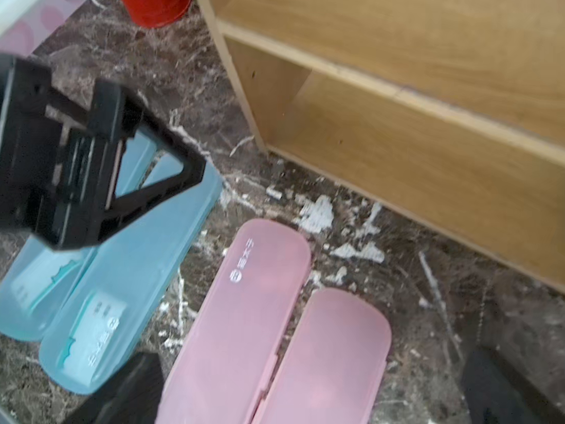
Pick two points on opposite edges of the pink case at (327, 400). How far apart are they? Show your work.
Real size ≈ 7.7 cm
Edges: (273, 381), (369, 415)
Size in pixels = sqrt((369 - 273)^2 + (415 - 381)^2) = 102 px
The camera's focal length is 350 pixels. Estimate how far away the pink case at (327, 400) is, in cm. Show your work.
Distance from the camera = focal length * real size / size in pixels = 350 * 7.7 / 102 = 26.4 cm
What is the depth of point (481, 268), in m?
0.312
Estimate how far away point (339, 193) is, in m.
0.356
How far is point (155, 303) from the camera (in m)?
0.320
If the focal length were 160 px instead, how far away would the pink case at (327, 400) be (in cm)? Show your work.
Distance from the camera = focal length * real size / size in pixels = 160 * 7.7 / 102 = 12.1 cm
